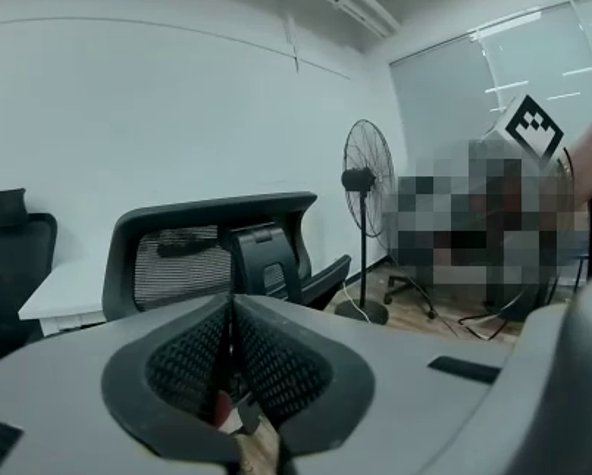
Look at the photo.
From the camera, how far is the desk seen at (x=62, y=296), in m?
0.48
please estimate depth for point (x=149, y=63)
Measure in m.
0.89
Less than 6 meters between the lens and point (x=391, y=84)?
yes
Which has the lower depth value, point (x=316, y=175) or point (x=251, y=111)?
point (x=251, y=111)
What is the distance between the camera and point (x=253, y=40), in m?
1.39
